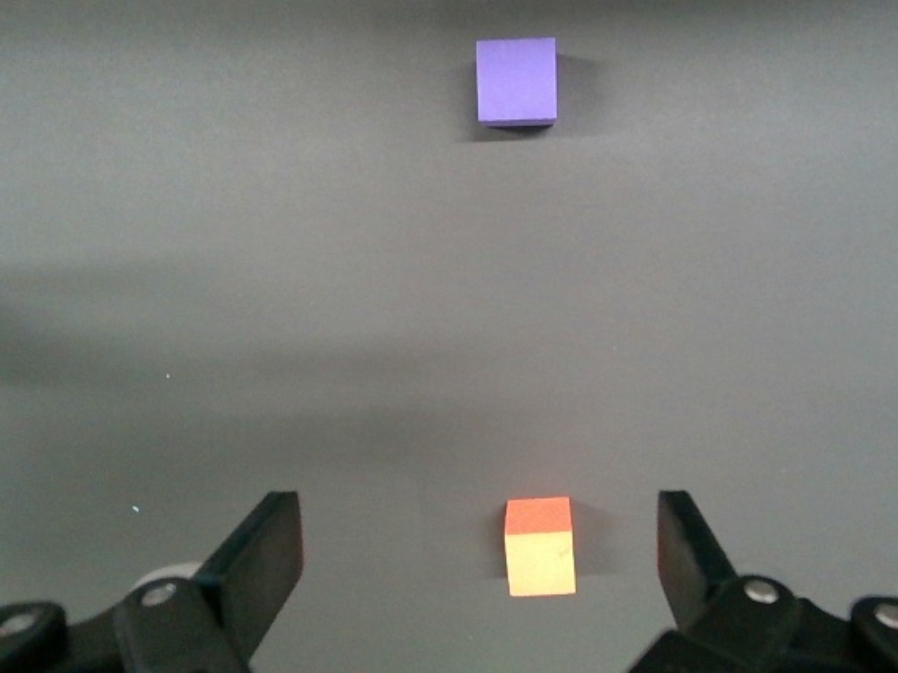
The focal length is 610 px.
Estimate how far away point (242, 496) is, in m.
0.611
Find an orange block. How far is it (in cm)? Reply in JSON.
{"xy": [540, 524], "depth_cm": 55.1}
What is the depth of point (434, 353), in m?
0.573
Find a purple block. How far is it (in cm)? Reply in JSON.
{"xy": [515, 68], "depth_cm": 46.8}
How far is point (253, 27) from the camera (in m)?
0.525
